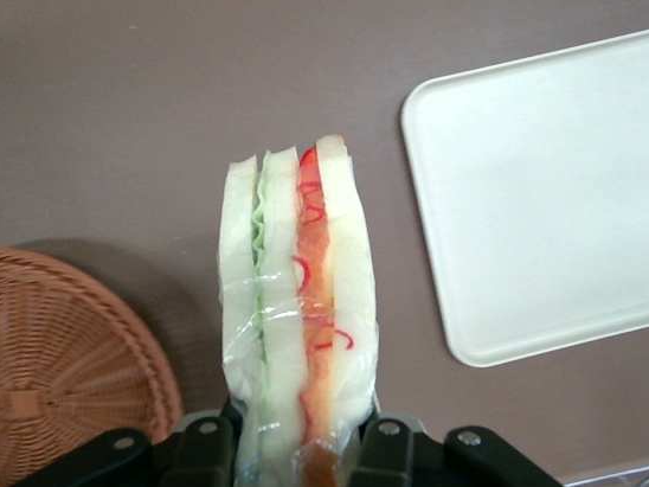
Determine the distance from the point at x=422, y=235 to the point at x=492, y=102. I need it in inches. 5.2 in
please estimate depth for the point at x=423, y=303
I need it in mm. 425 mm
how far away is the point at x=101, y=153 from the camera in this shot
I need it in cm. 40.6 cm
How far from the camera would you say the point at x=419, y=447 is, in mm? 115 mm
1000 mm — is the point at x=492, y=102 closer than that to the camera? yes
